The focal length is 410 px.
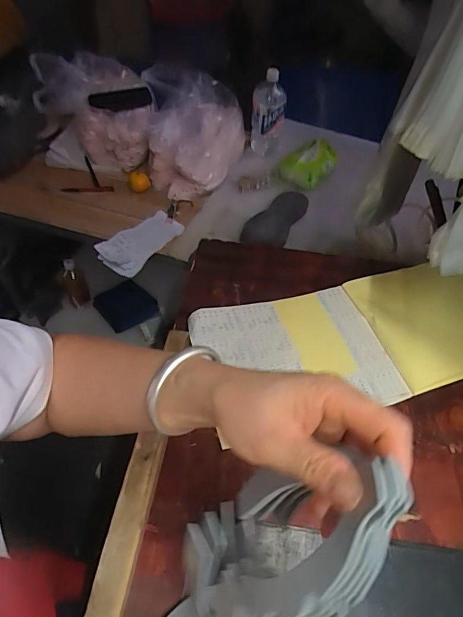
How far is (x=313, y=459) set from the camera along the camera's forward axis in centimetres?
19.7

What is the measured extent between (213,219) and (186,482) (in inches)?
27.88

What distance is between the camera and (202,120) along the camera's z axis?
107.0cm

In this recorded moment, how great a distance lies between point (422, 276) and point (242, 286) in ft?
0.934

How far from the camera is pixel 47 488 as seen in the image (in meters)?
1.254

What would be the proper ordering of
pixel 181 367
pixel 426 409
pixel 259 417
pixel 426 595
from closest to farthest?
pixel 259 417, pixel 181 367, pixel 426 595, pixel 426 409

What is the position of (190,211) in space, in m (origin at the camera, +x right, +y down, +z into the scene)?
(-0.104, -0.245, 1.068)

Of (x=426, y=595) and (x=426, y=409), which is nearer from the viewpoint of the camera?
(x=426, y=595)

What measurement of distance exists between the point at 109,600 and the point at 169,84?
113.2 centimetres

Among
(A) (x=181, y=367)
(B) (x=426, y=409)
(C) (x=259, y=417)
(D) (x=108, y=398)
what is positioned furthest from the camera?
(B) (x=426, y=409)

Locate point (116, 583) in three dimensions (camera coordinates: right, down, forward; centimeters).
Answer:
(-10.9, 26.1, 37.7)

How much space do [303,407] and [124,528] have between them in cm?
28.7

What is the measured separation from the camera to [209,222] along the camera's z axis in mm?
1025

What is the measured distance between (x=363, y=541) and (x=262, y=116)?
3.574 feet

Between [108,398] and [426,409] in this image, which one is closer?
[108,398]

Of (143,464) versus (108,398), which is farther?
(143,464)

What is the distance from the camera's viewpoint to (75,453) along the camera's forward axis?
1287mm

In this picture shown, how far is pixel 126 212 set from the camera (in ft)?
3.412

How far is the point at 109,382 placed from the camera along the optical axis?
0.321 metres

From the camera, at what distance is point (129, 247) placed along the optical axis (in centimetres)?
95.6

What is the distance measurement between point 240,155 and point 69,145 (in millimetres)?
468

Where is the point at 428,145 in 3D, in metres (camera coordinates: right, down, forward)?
(0.204, -0.168, 0.439)

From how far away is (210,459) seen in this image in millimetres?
467
